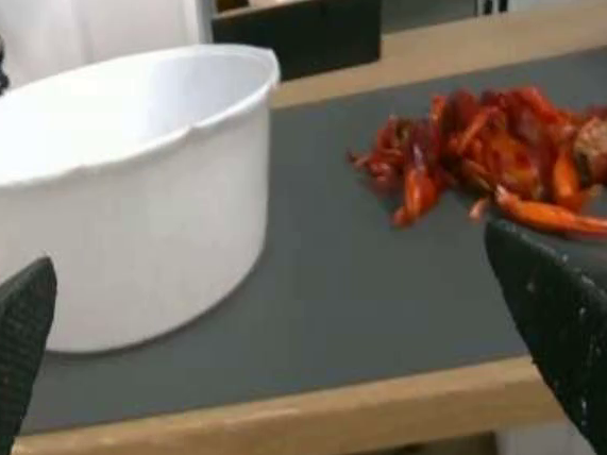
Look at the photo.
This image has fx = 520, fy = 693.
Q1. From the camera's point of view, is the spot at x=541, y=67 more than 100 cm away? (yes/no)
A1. No.

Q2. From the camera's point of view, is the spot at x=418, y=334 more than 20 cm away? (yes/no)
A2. Yes.

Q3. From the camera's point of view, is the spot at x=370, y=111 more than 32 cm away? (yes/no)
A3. Yes.

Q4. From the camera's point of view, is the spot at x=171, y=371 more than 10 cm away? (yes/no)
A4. Yes.

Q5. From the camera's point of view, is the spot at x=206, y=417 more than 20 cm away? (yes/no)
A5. Yes.

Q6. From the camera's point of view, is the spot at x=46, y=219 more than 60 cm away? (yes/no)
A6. No.

